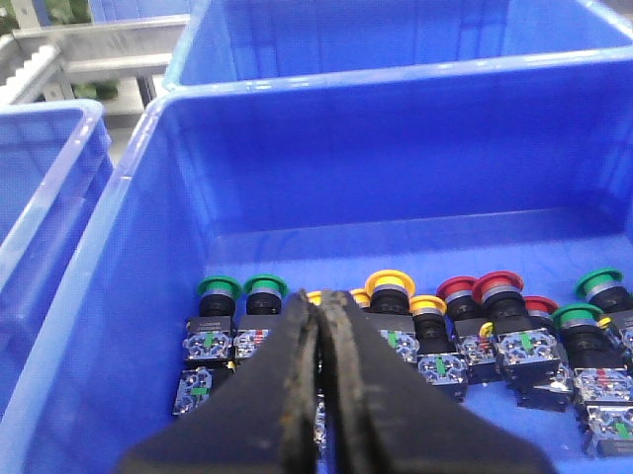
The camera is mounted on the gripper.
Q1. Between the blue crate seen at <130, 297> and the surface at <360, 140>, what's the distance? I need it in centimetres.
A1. That's roughly 23 centimetres.

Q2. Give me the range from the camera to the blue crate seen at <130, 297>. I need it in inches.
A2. Roughly 12 inches from the viewpoint.

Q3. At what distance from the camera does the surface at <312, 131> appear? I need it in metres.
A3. Around 0.42 metres.

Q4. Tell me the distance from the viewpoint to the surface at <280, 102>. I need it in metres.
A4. Estimated at 0.40 metres.

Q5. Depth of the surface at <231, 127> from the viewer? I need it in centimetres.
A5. Close to 41 centimetres.

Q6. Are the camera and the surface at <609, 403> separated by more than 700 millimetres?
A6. no

